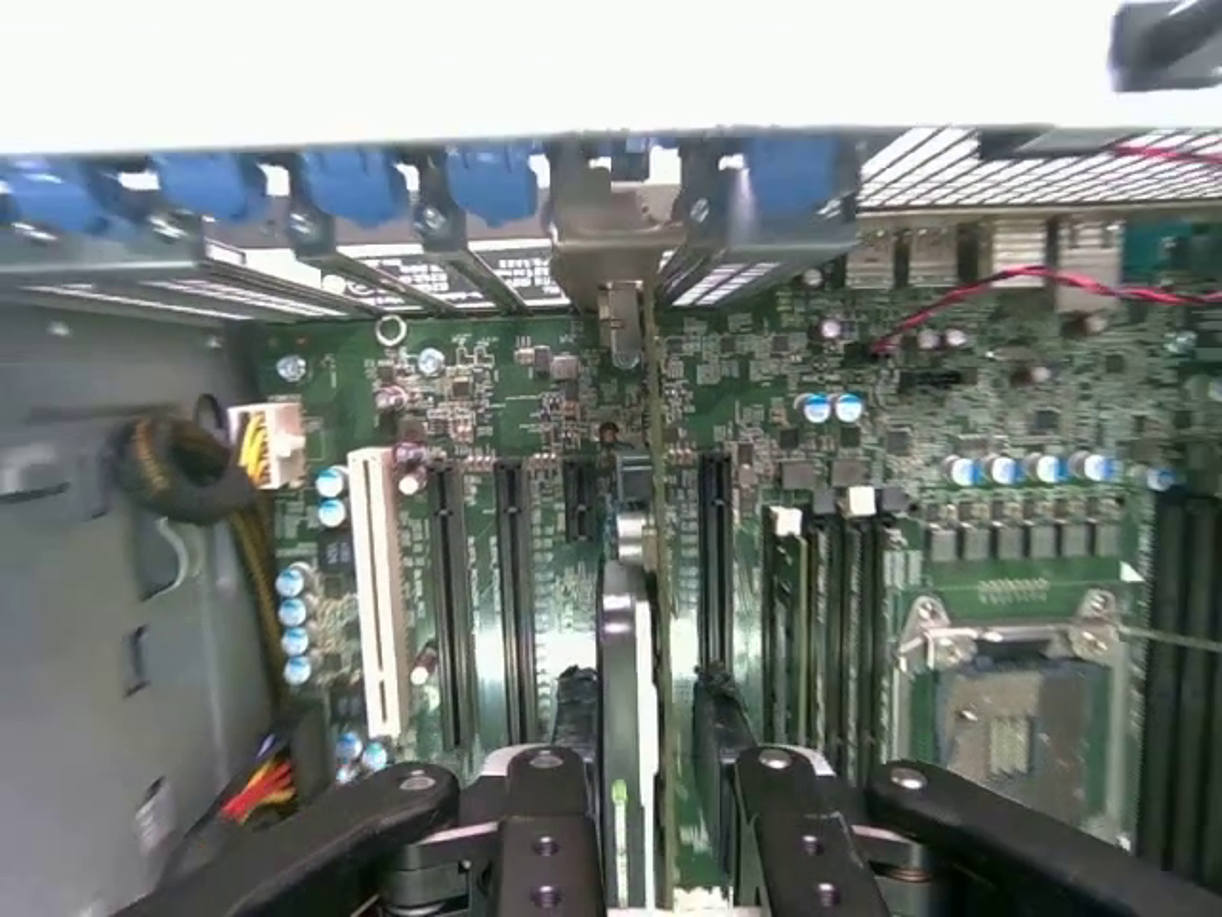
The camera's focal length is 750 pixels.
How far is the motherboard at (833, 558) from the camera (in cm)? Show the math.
Real size ≈ 27.2 cm
Endpoints: (281, 609), (1156, 529)
Apparent size = √((1156 - 281)² + (609 - 529)²) = 879 px
Depth = focal length · real size / apparent size = 750 · 27.2 / 879 = 23.2 cm
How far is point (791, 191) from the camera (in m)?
0.108
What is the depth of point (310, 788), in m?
0.219
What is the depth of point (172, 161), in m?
0.101
